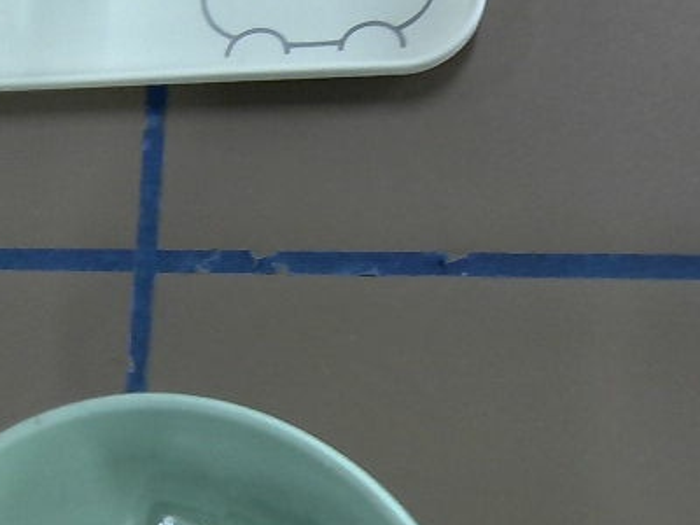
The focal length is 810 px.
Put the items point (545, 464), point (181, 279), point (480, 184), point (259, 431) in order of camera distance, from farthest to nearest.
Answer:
point (181, 279)
point (480, 184)
point (545, 464)
point (259, 431)

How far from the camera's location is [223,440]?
200 millimetres

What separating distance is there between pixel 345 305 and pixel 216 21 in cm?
13.7

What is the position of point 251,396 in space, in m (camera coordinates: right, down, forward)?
(-0.041, 0.056, 0.338)

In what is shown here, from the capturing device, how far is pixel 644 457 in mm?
294

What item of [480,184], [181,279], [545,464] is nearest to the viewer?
[545,464]

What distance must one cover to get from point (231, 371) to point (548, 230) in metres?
0.143

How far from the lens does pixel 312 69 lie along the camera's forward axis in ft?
1.116

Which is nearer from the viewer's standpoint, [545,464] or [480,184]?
[545,464]

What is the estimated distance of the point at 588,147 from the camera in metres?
0.318

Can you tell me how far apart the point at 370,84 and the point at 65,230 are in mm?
149

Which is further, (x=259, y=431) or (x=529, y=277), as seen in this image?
(x=529, y=277)

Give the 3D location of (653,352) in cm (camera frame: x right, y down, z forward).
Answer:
(11.6, 3.4, 29.9)

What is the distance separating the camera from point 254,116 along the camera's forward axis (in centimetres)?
35.7

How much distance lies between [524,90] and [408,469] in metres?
0.160

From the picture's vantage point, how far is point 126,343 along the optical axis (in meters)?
0.356

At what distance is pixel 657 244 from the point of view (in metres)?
0.305

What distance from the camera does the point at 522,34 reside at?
332mm

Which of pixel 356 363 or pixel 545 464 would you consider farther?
pixel 356 363

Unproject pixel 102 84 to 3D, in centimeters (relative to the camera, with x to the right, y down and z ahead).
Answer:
(-10.6, -7.6, 36.7)

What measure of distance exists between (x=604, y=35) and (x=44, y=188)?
25.0 cm

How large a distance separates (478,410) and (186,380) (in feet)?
0.407

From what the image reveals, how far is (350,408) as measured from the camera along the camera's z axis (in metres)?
0.326
